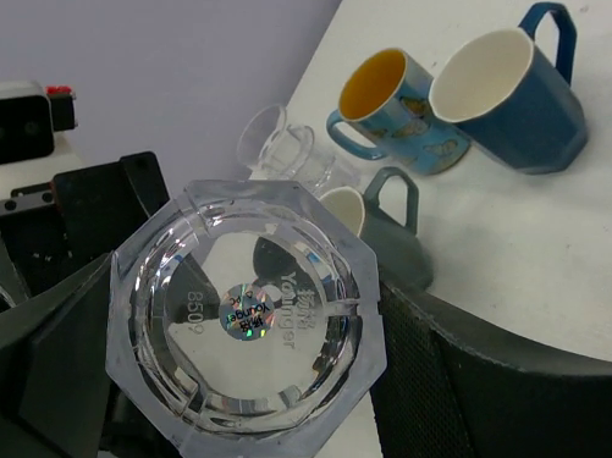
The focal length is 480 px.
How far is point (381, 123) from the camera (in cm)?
44.4
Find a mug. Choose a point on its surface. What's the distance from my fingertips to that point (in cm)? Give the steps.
Where the fingertips would meet: pixel (237, 249), depth ≈ 14.9 cm
Mug: pixel (499, 89), depth ≈ 34.2 cm
Forward = object depth - fingertip depth = 34.2 - 14.9 = 19.3 cm
Right of the fingertips ≈ 18.6 cm
Down from the fingertips ≈ -9.1 cm
Distance = √(forward² + right² + down²) = √(19.3² + 18.6² + (-9.1)²) = 28.3 cm
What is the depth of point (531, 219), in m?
0.391
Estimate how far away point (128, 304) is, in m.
0.109
